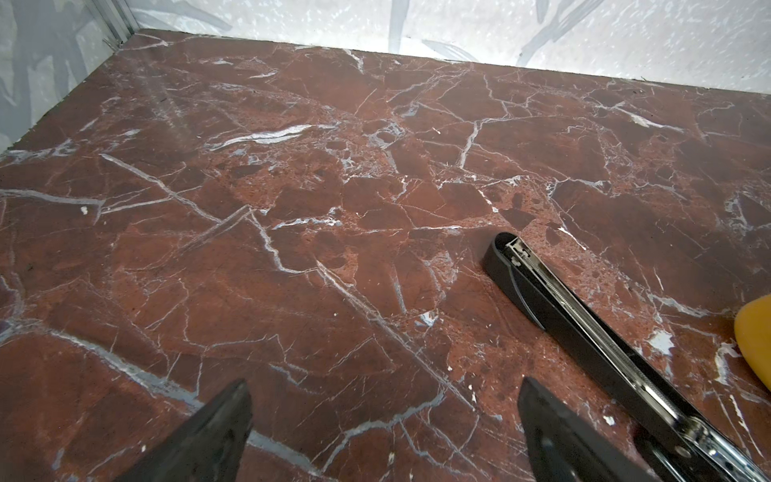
Tell me how far the end effector's fingertips are from the long black stapler @ <584, 325>. Answer: 14.9cm
